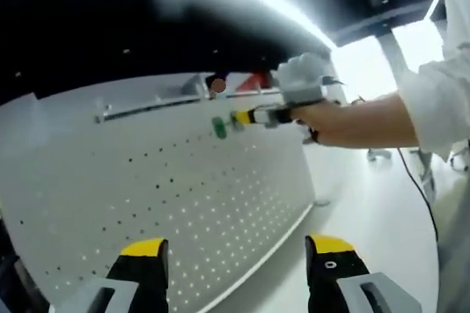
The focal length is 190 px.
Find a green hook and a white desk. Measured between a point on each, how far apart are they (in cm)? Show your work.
Green hook: pixel (219, 128), depth ≈ 36.1 cm
White desk: pixel (364, 218), depth ≈ 36.2 cm
Offset across the image ≈ 41.2 cm
Depth offset = 36.2 − 36.1 = 0.1 cm
Distance = √(offset across the image² + depth offset²) = √(41.2² + 0.1²) = 41.2 cm
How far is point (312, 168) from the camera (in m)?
0.949
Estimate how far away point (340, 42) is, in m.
3.709
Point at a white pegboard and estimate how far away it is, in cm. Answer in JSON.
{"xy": [170, 192], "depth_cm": 27.5}
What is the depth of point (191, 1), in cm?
176.6
